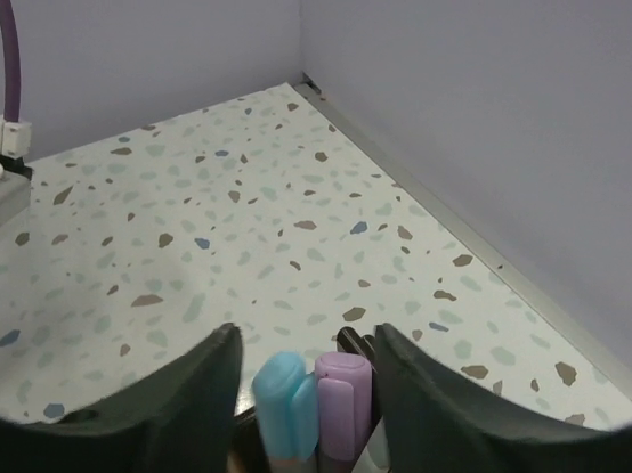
* **the purple marker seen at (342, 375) distance to camera (m):** 0.18
* **the pen seen at (284, 392) distance to camera (m):** 0.15
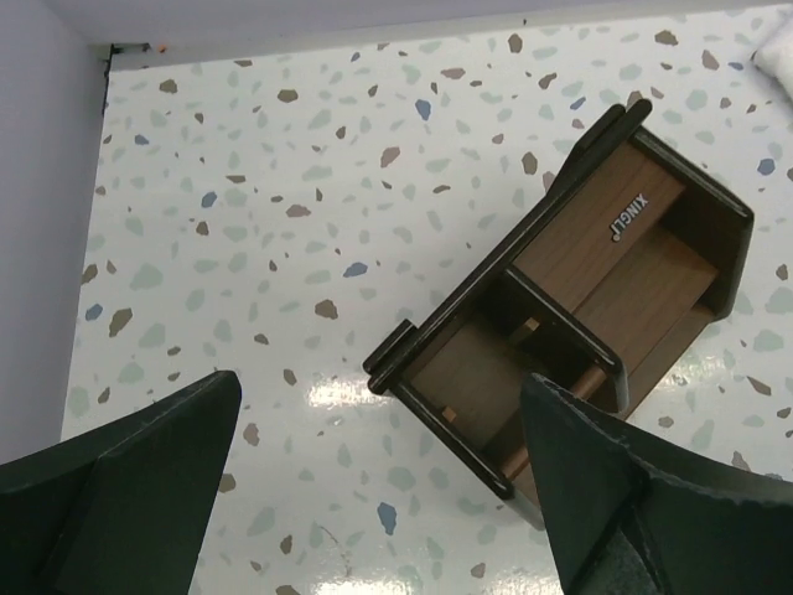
* **the white towel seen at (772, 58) distance to camera (m):** 0.38
* **the organizer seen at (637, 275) distance to camera (m):** 0.28
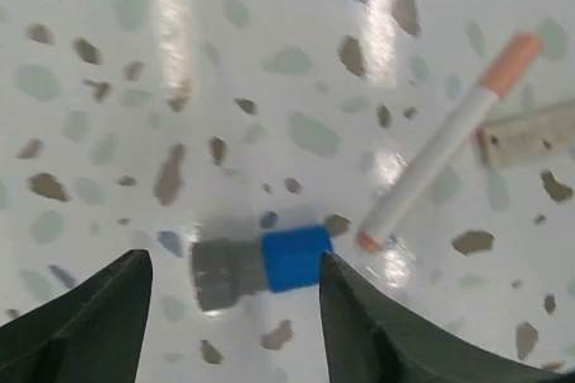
* **the peach pen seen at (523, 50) distance to camera (m):** 0.22
